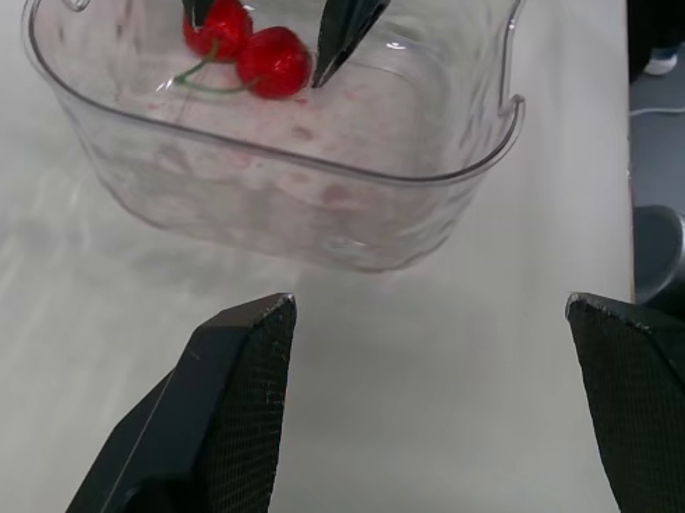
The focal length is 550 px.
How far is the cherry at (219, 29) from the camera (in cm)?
24.6
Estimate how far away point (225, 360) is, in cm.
7.0
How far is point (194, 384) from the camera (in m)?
0.067
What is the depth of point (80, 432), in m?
0.173
